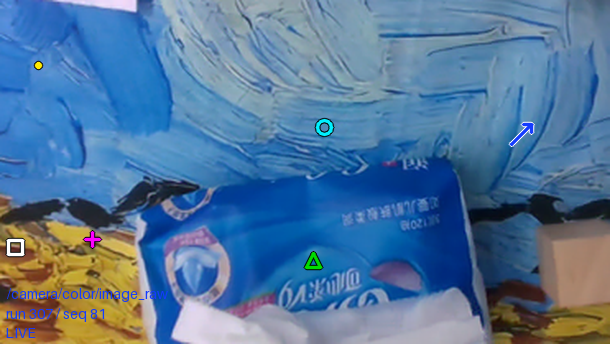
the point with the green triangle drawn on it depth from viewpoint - 29.9 cm
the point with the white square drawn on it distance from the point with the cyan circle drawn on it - 15.4 cm
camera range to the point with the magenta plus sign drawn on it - 34.9 cm
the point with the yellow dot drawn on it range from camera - 33.8 cm
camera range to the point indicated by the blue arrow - 33.1 cm
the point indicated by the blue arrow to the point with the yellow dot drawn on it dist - 22.2 cm
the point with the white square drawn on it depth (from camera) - 35.1 cm
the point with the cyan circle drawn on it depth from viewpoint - 33.7 cm
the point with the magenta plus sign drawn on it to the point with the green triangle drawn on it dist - 11.4 cm
